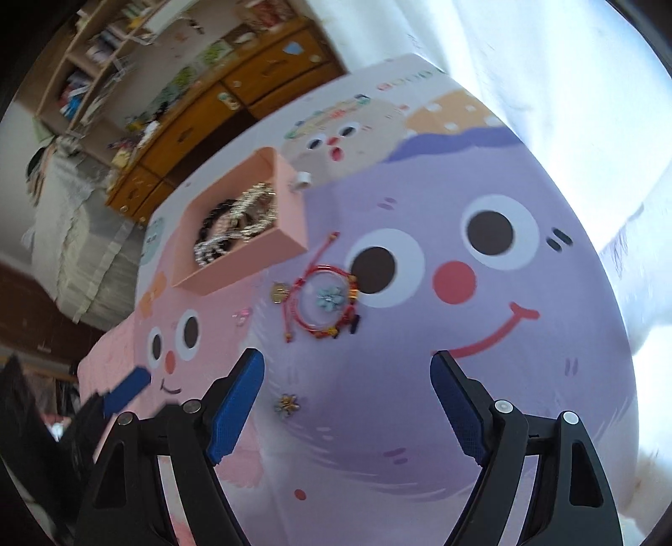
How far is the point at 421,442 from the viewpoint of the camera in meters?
0.157

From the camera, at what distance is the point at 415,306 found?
7.39 inches

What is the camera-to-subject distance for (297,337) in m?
0.221

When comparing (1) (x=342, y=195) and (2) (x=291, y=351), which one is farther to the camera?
(1) (x=342, y=195)

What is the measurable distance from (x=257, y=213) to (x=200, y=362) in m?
0.189

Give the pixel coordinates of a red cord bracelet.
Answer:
[326,300]

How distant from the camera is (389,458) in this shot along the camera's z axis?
0.161 metres

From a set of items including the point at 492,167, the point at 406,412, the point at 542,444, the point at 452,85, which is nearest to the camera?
the point at 542,444

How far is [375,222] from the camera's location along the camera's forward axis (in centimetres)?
22.1

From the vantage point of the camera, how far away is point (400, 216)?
21.3cm

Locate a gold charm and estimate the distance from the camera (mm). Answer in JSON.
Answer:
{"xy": [278, 292], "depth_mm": 240}

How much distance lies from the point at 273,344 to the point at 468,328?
0.168m

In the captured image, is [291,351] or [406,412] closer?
[406,412]

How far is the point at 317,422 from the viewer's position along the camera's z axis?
0.192 meters

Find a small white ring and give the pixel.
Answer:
[301,179]

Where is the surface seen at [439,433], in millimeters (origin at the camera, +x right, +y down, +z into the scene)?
(66, 103, 154)

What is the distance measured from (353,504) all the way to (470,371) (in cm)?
14.6

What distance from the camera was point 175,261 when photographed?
0.898ft

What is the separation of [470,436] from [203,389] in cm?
29.1

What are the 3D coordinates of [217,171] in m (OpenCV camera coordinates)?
(-0.229, -0.207, 0.380)

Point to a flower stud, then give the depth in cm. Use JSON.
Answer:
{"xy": [287, 404], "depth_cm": 20.5}
